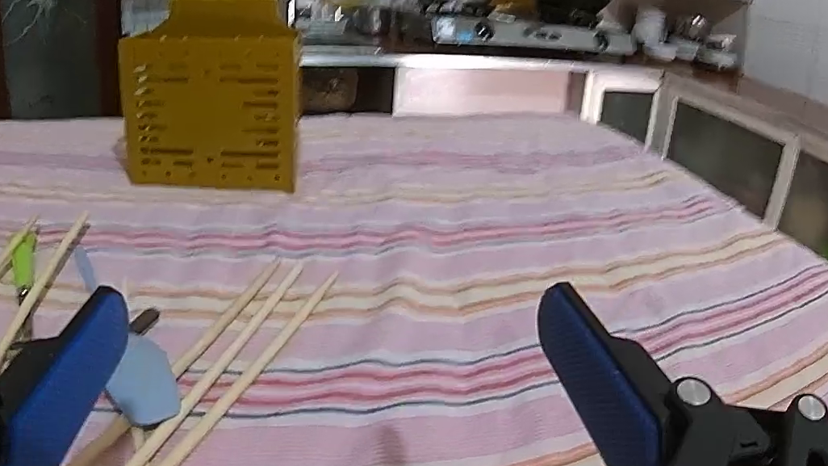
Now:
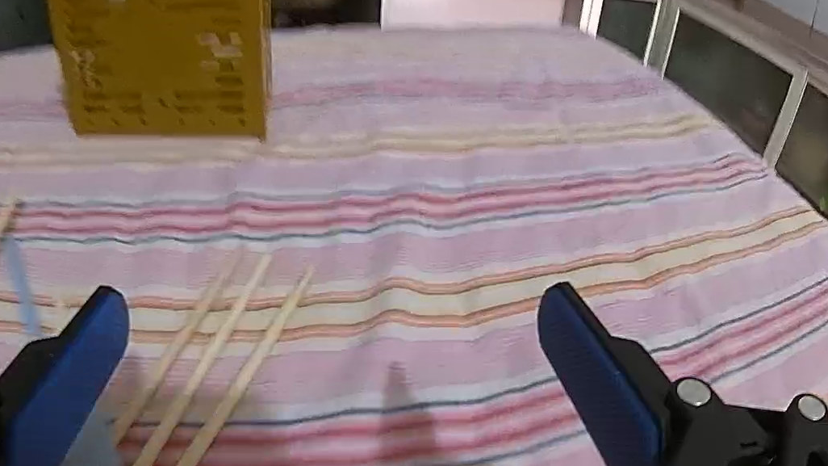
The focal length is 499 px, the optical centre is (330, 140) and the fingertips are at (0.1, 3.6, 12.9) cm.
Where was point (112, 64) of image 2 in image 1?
[169, 123]
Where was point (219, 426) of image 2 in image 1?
[255, 374]
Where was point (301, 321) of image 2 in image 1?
[324, 307]
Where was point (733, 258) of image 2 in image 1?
[695, 269]
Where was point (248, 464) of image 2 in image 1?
[279, 398]
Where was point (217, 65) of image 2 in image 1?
[258, 129]
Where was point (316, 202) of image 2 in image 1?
[337, 232]
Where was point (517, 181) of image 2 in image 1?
[504, 220]
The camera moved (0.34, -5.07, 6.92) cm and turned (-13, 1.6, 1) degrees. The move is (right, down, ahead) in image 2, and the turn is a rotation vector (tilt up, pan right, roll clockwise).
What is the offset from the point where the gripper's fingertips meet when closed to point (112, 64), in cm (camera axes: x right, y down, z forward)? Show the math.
Same point in image 1: (169, 123)
Lens distortion: too large to triangulate
Estimated depth ≈ 32.2 cm
Right of the camera ≈ -15.2 cm
Down from the camera ≈ -5.4 cm
Offset = (right, down, depth) - fingertips = (-15.2, -5.4, 32.2) - (0.1, 3.6, 12.9) = (-15.3, -9.0, 19.3) cm
Is that point where the fingertips would close? no
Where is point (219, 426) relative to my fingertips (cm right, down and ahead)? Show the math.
Same point in image 1: (255, 374)
Lens distortion: too large to triangulate
Estimated depth ≈ 16.5 cm
Right of the camera ≈ -4.3 cm
Down from the camera ≈ 11.0 cm
Offset = (right, down, depth) - fingertips = (-4.3, 11.0, 16.5) - (0.1, 3.6, 12.9) = (-4.4, 7.4, 3.6) cm
Is that point where the fingertips would close? no
